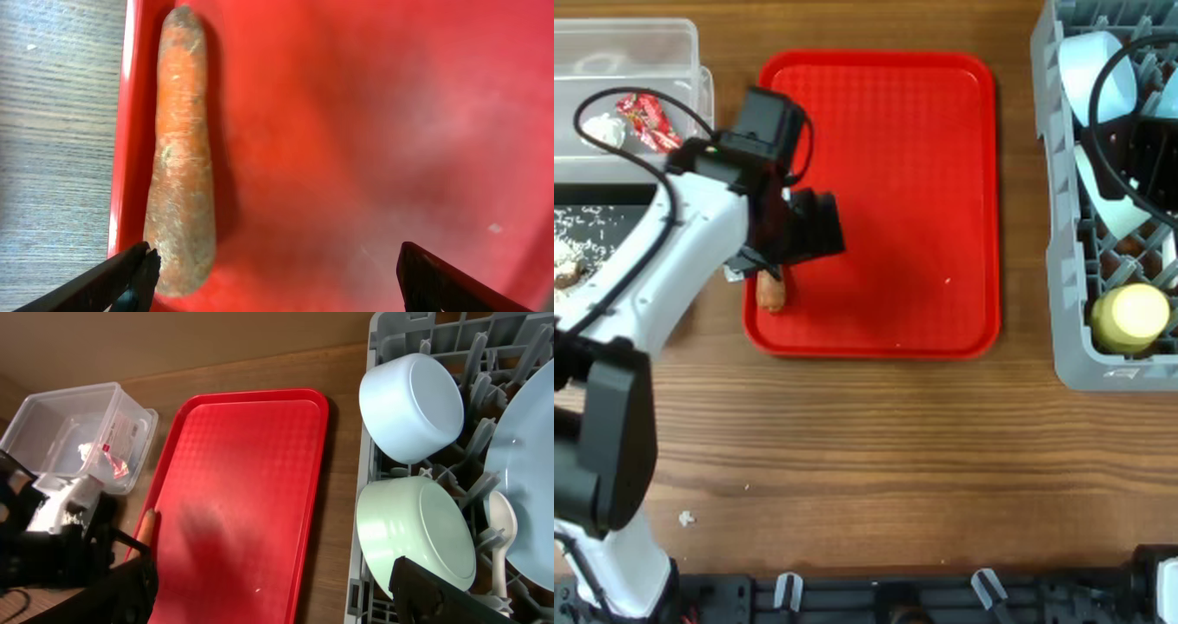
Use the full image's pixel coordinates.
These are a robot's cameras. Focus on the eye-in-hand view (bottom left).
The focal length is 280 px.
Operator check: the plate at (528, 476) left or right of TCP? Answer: right
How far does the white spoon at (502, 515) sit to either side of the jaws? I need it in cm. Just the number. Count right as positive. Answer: 20.3
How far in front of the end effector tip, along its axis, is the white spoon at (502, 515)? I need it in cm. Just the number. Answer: 13.8
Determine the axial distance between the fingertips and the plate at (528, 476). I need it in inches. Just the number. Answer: 6.5
